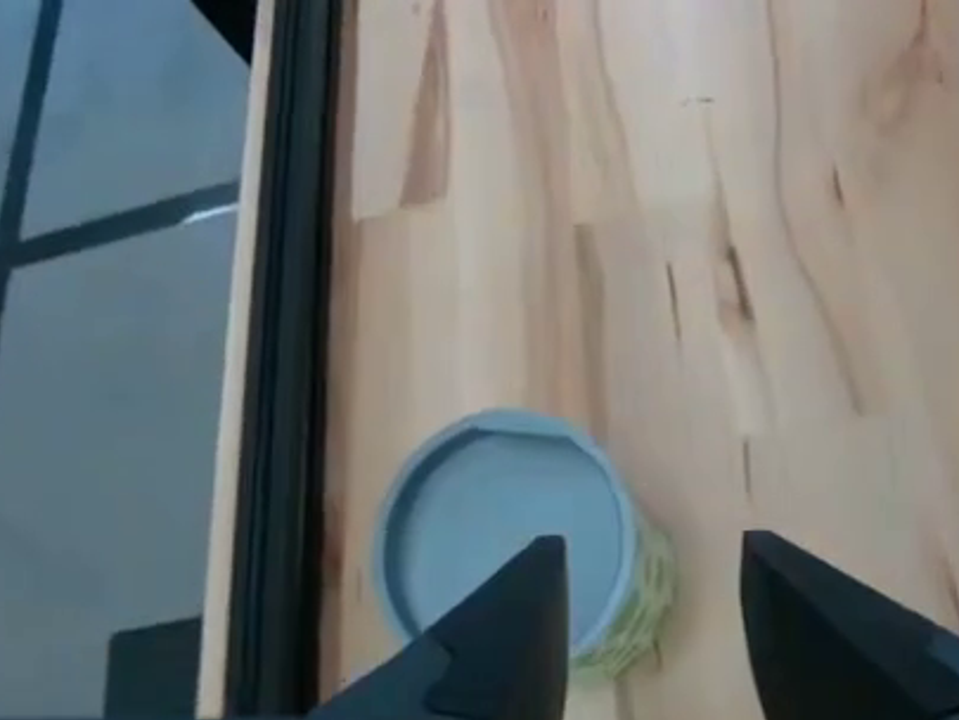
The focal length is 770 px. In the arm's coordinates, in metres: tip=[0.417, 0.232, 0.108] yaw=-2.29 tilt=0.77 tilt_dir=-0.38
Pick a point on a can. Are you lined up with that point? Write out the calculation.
Can: pixel (512, 481)
Spot straight below the gripper: (745, 644)
Error right in the picture: about -0.045 m
Error up in the picture: about 0.033 m
Picture right, in the arm's axes = (cos(yaw), sin(yaw)) = (cos(-2.29), sin(-2.29)) = (-0.659, -0.752)
Picture up, in the arm's axes = (-sin(yaw), cos(yaw)) = (0.752, -0.659)
Move = error right * picture right + error up * picture up = -0.045 * (-0.659, -0.752) + 0.033 * (0.752, -0.659) = (0.054, 0.012) m
Goal = tip + move = (0.417, 0.232) + (0.054, 0.012) = (0.471, 0.244) m
Length of the move = sqrt(0.054^2 + 0.012^2) = 0.055 m
Lined up (within 0.02 m)? 0.055 >= 0.02, so no
